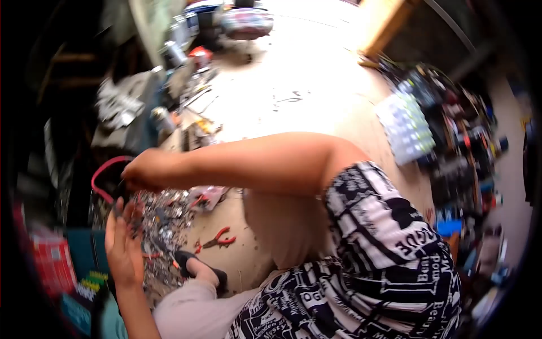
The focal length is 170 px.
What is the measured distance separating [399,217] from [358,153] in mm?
119

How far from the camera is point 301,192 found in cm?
22.3

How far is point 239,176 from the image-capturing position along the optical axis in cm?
21.1

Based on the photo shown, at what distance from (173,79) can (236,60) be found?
398 millimetres

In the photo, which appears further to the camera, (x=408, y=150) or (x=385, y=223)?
(x=408, y=150)

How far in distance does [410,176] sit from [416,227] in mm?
1152

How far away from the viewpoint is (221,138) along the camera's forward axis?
74.5cm

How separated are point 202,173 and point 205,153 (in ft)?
0.083

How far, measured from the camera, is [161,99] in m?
0.638

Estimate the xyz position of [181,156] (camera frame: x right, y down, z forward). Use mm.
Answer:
(-119, -8, 202)

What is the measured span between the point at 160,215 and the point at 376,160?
3.763 feet

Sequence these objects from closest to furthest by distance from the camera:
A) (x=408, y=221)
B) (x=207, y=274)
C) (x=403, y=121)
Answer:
1. (x=408, y=221)
2. (x=207, y=274)
3. (x=403, y=121)

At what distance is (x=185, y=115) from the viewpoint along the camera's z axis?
72.8 centimetres

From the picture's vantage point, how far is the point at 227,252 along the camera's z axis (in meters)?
0.623

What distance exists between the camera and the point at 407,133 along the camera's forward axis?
0.745 metres

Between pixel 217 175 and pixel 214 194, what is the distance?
0.391 metres

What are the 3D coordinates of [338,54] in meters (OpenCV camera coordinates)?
(0.496, -0.819, 1.067)

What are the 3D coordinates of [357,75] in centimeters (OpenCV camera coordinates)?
(61.5, -63.8, 104.1)

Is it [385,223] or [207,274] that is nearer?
[385,223]

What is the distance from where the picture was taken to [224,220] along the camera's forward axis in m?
0.665

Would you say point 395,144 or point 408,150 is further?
point 395,144

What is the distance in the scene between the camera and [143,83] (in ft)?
1.507

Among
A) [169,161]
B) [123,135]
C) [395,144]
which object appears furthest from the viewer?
[395,144]
